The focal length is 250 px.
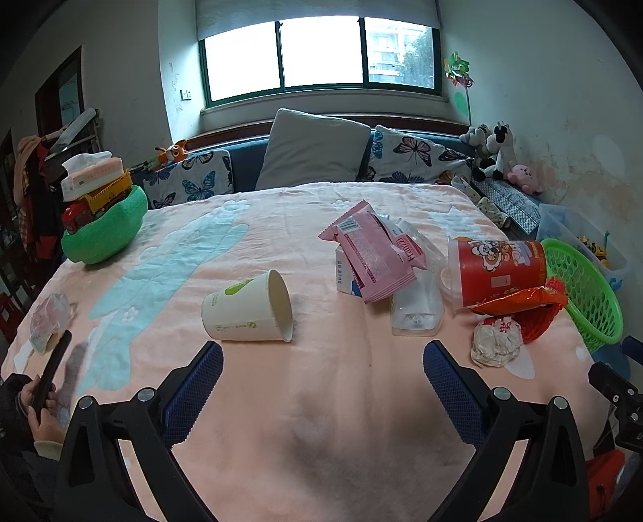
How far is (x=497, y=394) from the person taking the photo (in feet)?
0.201

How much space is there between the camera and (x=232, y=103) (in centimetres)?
151.4

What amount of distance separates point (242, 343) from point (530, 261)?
318mm

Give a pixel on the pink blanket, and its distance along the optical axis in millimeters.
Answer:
[322, 394], 204 millimeters

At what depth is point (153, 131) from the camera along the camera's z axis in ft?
3.652

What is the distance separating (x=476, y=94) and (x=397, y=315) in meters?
1.733

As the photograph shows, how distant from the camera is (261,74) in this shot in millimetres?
1501

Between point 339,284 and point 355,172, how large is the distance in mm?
1021

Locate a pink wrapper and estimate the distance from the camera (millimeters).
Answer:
[370,253], 240 millimeters

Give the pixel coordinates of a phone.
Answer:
(48, 382)

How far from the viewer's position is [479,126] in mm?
1160

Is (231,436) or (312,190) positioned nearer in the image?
(231,436)

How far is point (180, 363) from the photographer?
233mm

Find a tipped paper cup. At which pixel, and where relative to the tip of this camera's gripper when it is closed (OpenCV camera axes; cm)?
(247,307), offset (-6.6, -0.3, 8.9)

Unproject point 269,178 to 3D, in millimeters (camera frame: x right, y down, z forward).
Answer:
(-251, -472, 1151)

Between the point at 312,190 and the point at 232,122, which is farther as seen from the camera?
the point at 232,122

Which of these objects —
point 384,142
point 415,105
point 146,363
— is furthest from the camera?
point 415,105

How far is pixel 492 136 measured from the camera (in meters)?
0.959

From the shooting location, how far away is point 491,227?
409 mm

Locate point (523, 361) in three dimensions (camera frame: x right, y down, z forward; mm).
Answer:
(228, 100, 195)

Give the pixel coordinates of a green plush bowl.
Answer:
[105, 229]

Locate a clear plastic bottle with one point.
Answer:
(416, 309)
